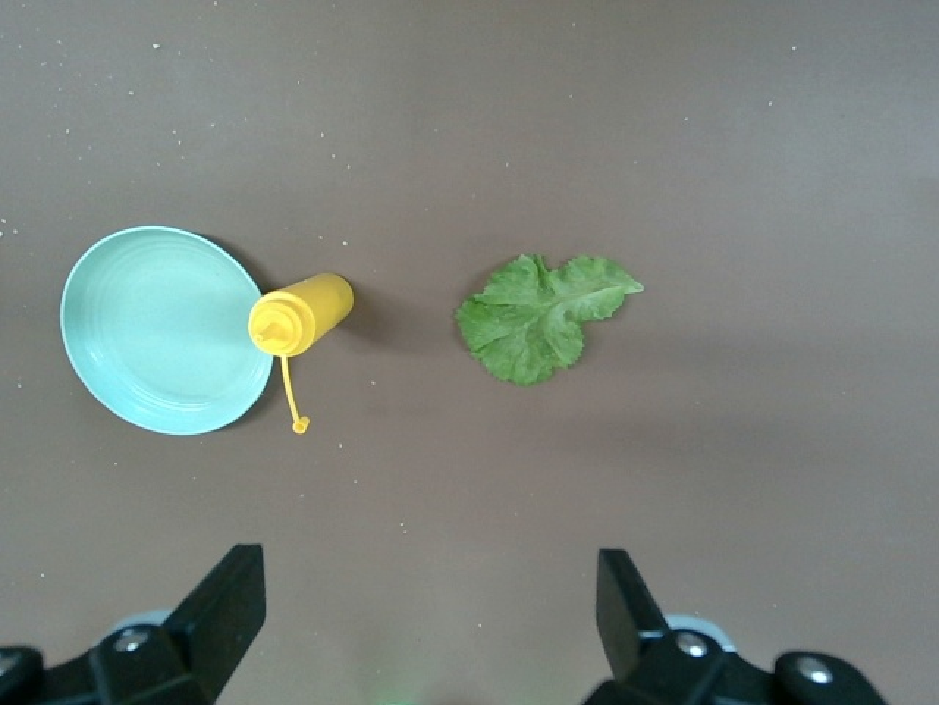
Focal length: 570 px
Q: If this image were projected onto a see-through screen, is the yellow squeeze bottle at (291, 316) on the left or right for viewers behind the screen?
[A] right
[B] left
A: A
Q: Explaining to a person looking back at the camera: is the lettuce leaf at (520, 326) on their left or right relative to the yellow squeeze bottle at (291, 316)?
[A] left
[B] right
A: A
